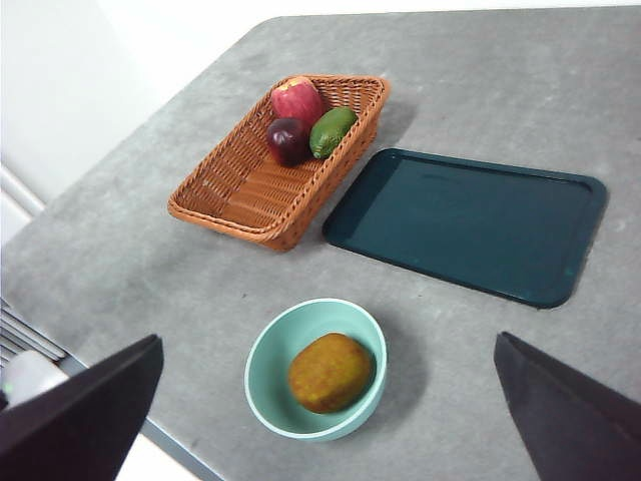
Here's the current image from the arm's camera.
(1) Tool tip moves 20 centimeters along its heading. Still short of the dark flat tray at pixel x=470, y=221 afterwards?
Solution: yes
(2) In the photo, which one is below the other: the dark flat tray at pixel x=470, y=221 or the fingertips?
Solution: the fingertips
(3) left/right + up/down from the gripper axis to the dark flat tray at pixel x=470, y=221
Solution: right: 14.9 centimeters, then down: 8.3 centimeters
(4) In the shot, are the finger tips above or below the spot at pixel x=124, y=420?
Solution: above
